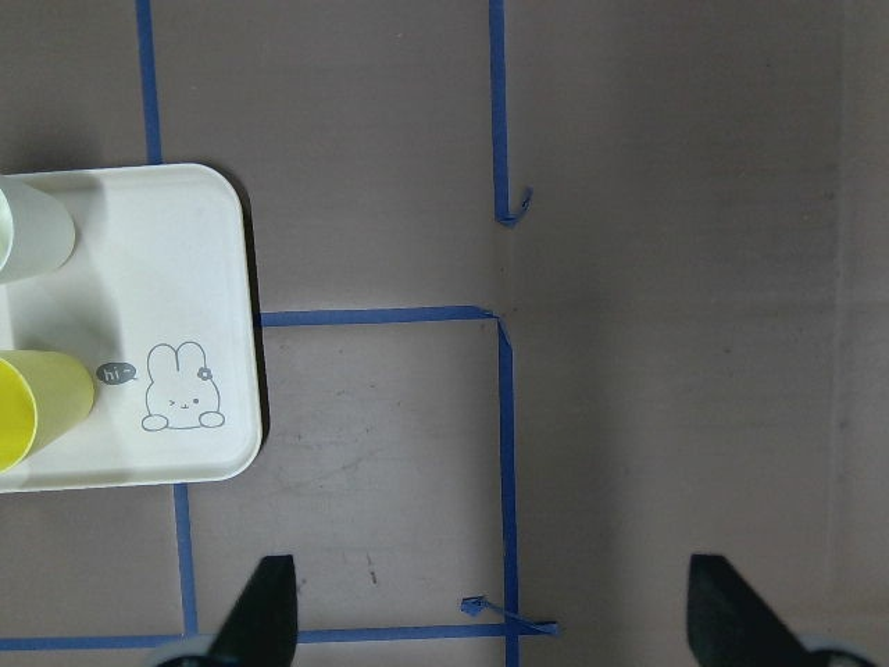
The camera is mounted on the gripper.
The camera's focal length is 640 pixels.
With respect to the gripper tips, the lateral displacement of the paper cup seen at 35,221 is 27 cm left.
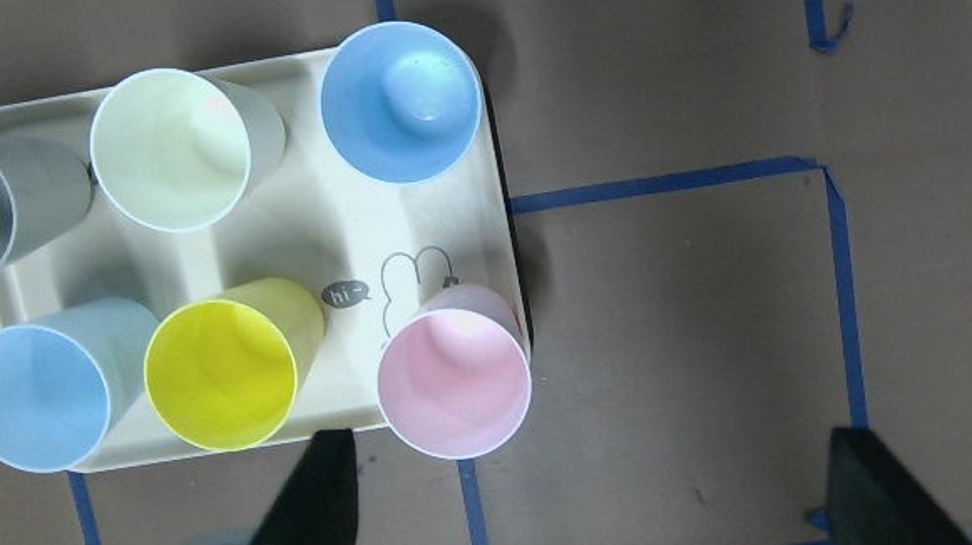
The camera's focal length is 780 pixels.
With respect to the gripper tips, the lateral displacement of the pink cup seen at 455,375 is 6 cm left.
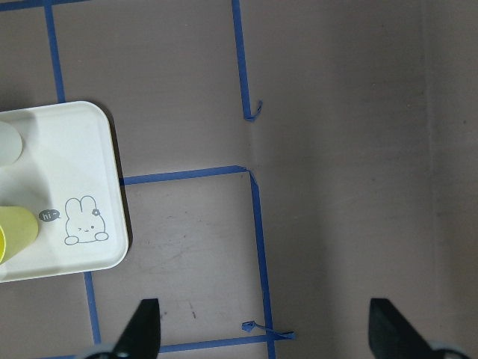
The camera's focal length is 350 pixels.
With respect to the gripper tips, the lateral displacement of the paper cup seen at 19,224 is 29 cm left.
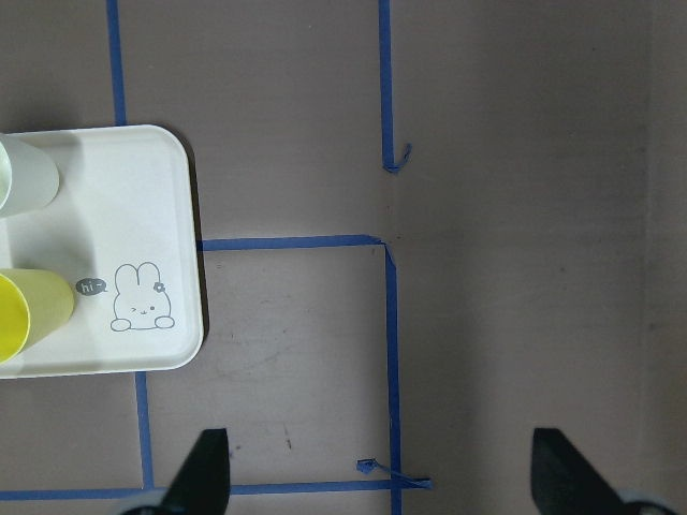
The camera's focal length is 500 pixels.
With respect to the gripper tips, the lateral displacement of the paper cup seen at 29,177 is 27 cm left.
